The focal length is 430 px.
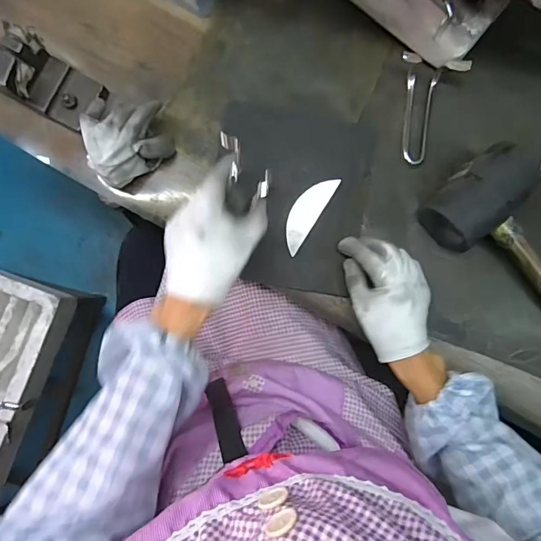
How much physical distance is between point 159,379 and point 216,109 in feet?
1.08

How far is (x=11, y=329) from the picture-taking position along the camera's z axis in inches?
30.24

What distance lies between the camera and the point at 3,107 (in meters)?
0.51

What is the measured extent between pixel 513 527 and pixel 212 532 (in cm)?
29.4

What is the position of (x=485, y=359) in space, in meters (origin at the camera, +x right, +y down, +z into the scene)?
(0.255, 0.105, 0.517)

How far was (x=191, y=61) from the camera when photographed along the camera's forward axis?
0.53 metres

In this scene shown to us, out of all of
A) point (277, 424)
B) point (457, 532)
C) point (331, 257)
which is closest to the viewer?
point (457, 532)

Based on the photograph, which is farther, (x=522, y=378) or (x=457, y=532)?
(x=522, y=378)

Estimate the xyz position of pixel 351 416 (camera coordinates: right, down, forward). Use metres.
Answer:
(0.093, 0.167, 0.498)

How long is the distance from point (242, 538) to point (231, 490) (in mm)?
43

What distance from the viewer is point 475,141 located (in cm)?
50.5

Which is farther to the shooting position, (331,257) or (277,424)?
(331,257)

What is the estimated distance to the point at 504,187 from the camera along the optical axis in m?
0.46

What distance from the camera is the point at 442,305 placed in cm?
52.0

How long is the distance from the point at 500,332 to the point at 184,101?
47.2cm

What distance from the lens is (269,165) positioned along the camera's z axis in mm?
516

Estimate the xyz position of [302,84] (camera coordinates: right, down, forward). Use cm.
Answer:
(3.9, -22.7, 53.1)

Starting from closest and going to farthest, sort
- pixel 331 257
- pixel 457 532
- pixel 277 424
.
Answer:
pixel 457 532 < pixel 277 424 < pixel 331 257

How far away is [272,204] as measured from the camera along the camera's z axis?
508mm

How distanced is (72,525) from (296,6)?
1.949ft

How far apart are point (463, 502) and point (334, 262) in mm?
275

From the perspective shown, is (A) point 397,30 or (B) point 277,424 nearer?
(B) point 277,424

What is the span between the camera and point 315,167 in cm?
51.2
